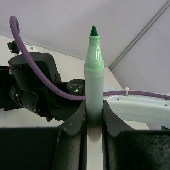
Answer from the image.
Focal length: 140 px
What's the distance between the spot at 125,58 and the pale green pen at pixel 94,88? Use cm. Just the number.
99.5
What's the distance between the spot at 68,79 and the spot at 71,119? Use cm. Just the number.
56.6
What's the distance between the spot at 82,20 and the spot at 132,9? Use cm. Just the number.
30.6
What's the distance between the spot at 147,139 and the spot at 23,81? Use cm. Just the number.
23.7
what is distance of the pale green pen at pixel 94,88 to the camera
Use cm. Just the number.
10.0
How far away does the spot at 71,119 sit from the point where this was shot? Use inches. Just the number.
3.8
